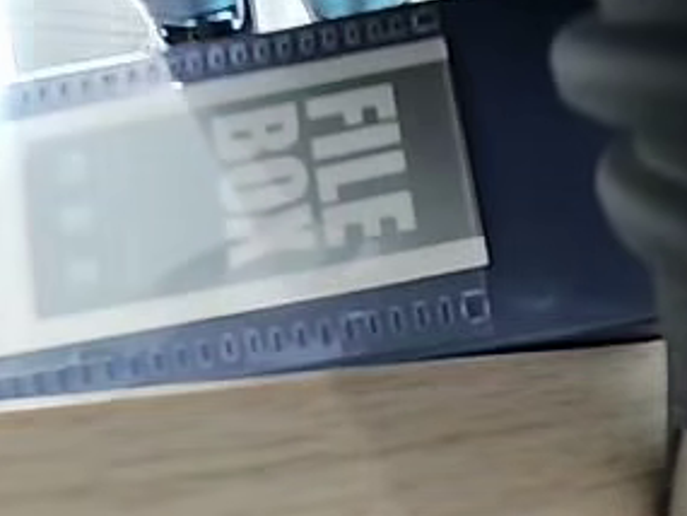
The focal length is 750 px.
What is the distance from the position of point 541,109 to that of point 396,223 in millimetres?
27

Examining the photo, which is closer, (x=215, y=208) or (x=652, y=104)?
(x=652, y=104)

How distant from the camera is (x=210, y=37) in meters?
0.13

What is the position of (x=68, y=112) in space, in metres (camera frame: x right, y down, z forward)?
(-0.039, -0.020, 0.120)

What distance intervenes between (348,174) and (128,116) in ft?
0.11

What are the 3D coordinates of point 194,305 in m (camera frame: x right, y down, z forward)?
(-0.020, 0.007, 0.105)

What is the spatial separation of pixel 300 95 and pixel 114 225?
0.109 ft

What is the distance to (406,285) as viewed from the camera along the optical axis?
0.329ft

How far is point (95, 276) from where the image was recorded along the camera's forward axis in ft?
0.36

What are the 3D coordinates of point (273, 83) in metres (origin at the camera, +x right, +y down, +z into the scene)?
(-0.010, -0.025, 0.122)

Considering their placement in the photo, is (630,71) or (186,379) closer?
(630,71)

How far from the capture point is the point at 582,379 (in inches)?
3.72

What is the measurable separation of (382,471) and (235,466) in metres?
0.02

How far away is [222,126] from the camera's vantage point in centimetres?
11.9

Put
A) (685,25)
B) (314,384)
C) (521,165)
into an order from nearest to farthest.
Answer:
(685,25), (314,384), (521,165)

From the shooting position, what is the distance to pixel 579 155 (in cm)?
10.2

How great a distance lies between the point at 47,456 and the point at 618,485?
0.07 metres

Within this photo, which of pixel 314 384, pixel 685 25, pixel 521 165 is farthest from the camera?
pixel 521 165

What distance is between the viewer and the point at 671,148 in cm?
6.2

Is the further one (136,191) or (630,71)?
(136,191)

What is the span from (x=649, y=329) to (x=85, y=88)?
0.09 m

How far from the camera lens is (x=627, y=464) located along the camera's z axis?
0.09 m

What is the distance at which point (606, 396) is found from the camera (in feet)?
0.31
